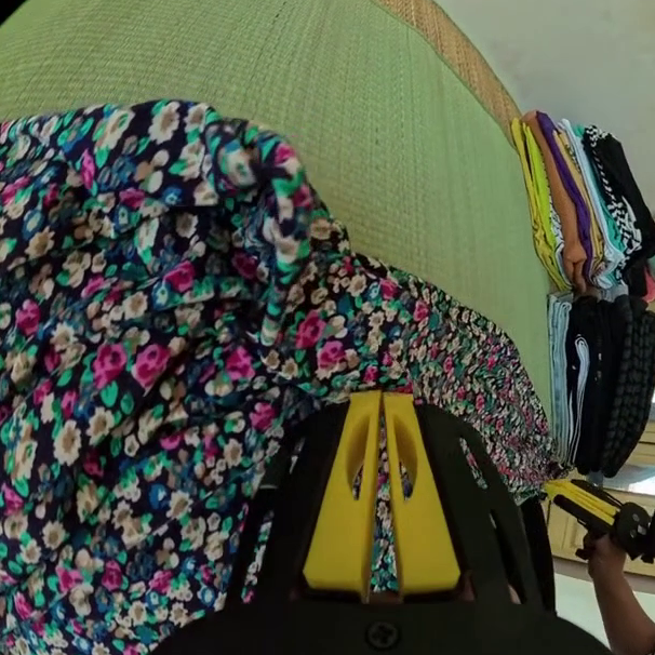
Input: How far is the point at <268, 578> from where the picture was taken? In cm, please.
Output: The point at <268, 578> sits about 5.2cm away.
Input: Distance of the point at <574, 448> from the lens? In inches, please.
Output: I'd estimate 18.3in.
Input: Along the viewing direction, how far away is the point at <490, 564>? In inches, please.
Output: About 1.8in.
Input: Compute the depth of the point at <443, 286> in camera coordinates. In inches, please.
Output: Around 10.4in.
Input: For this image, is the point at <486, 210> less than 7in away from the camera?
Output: no
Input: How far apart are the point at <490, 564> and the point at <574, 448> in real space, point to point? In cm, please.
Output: Roughly 66.2cm.
